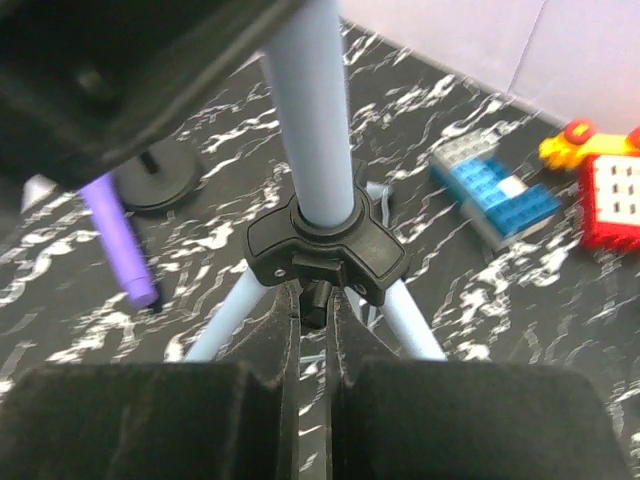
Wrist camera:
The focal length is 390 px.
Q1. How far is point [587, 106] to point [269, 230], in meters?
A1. 0.50 m

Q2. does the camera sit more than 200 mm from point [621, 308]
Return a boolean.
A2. true

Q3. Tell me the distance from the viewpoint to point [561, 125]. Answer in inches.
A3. 20 in

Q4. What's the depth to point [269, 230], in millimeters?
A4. 138 mm

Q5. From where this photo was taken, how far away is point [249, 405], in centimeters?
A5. 4 cm

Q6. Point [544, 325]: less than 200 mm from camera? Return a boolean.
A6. false

